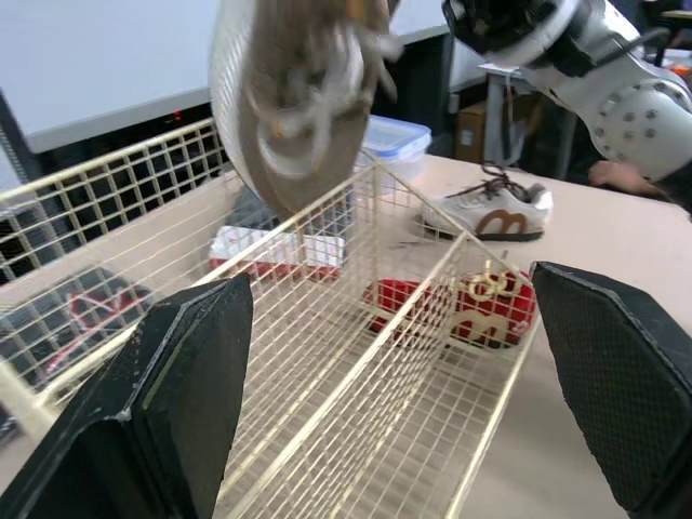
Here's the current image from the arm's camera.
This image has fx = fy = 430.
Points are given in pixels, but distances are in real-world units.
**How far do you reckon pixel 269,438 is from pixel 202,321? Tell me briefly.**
Approximately 26.4 cm.

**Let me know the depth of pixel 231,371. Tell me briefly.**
It's about 8.3 cm away.

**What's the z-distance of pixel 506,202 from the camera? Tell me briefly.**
Looks like 51.8 cm.

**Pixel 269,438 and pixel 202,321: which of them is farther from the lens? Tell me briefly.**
Probably pixel 269,438.

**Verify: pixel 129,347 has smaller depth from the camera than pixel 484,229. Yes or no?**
Yes

